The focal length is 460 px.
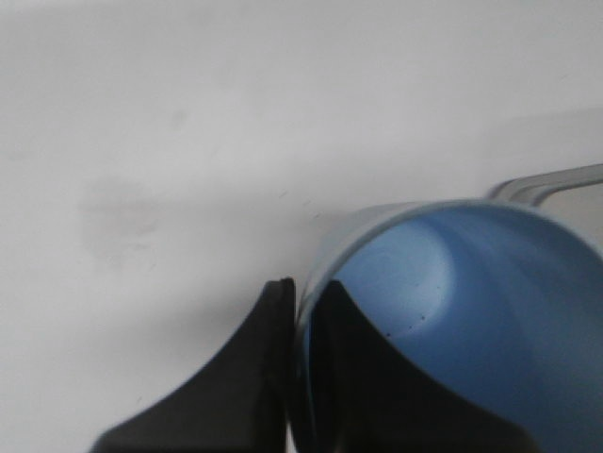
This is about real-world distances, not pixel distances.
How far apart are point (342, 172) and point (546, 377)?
0.15m

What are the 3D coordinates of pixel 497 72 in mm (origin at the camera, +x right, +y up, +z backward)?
(114, 78, -272)

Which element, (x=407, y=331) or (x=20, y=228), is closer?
(x=407, y=331)

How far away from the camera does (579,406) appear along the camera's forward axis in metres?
0.13

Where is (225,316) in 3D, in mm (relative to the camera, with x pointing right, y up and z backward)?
(-41, -59, -246)

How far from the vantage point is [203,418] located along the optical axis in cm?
6.1

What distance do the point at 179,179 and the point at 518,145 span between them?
19.3cm

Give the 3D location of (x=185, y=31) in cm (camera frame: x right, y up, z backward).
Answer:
(-6.4, 9.5, -25.5)

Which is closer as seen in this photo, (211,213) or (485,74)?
(211,213)

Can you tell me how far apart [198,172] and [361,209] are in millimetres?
92

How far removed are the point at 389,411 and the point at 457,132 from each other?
0.749ft

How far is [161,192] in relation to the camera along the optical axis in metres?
0.25

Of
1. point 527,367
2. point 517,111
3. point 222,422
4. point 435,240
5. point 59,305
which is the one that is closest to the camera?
point 222,422

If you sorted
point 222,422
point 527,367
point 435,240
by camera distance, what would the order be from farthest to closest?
point 435,240
point 527,367
point 222,422

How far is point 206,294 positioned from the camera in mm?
246

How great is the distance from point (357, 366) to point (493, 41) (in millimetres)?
252

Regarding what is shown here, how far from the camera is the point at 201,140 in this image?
252 millimetres

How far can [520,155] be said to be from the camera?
0.880 feet

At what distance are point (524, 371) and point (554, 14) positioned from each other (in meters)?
0.23

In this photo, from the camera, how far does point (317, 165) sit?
0.26 m

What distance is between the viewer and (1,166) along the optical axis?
240mm

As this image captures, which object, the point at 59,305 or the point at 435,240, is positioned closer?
the point at 435,240

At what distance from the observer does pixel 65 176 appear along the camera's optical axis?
0.24 metres
